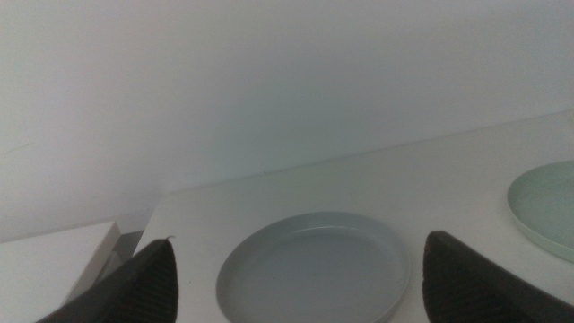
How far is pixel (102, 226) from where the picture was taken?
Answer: 604 millimeters or so.
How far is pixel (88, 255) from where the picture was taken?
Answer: 538 millimeters or so.
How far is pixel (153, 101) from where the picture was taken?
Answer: 598 millimeters or so.
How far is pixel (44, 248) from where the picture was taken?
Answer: 581 millimeters or so.
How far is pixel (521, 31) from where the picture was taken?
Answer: 598 millimeters or so.
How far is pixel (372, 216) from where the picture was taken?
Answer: 486 millimeters or so.
